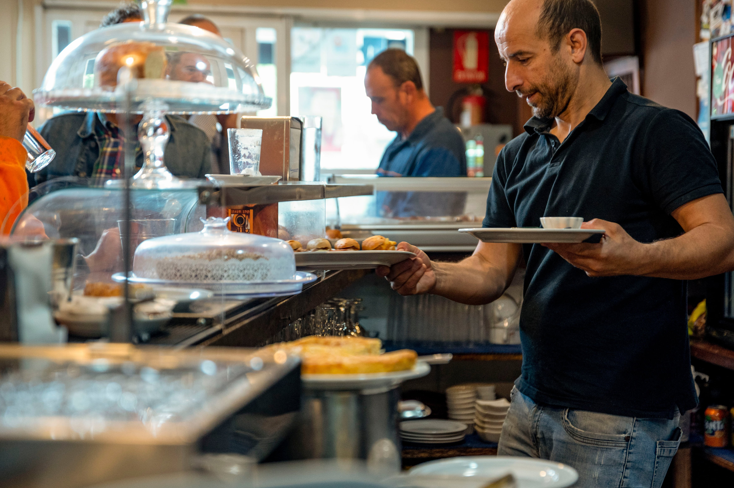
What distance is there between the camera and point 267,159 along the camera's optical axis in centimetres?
202

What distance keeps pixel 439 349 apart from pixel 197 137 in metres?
1.43

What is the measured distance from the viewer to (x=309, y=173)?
2.15 metres

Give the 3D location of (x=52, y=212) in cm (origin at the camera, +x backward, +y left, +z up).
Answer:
(-130, 56, 6)

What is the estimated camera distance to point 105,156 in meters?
2.88

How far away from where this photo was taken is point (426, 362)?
45.1 inches

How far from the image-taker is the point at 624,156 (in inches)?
70.7

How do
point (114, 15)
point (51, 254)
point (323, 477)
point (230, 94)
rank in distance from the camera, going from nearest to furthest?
point (323, 477), point (51, 254), point (230, 94), point (114, 15)

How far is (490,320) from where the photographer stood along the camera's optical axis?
3.38 meters

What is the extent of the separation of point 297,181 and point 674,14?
10.2 ft

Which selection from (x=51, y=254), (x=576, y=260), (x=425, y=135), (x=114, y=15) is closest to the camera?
(x=51, y=254)

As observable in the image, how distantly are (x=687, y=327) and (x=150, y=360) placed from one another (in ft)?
5.59

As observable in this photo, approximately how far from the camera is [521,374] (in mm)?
2904

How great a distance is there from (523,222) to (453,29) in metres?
4.81

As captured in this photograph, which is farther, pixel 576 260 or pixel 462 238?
pixel 462 238

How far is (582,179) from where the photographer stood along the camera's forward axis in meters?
1.86

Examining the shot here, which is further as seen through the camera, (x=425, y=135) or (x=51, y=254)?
(x=425, y=135)

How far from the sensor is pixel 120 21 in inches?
116

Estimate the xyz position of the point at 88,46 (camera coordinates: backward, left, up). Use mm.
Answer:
(-1221, 465, 330)

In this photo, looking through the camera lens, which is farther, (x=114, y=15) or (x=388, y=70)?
(x=388, y=70)

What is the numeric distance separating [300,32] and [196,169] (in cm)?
345

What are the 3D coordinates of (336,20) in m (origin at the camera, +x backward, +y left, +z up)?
(-6.15, 0.25, 1.89)

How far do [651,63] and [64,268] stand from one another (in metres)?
4.19
